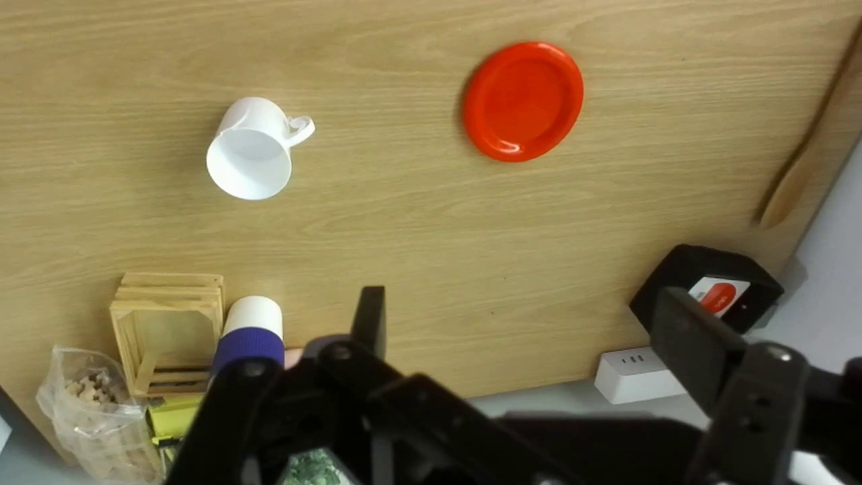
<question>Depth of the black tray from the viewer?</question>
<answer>711 millimeters</answer>
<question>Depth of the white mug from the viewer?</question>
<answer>443 millimeters</answer>
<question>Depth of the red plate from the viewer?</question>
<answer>535 millimeters</answer>
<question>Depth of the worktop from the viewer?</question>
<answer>615 millimeters</answer>
